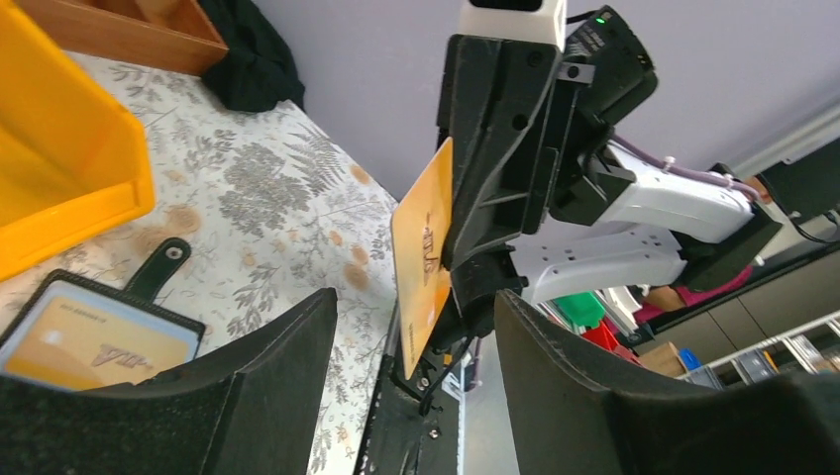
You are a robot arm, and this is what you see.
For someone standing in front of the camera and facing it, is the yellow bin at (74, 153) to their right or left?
Right.

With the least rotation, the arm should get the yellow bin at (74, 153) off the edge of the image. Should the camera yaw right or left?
Right.

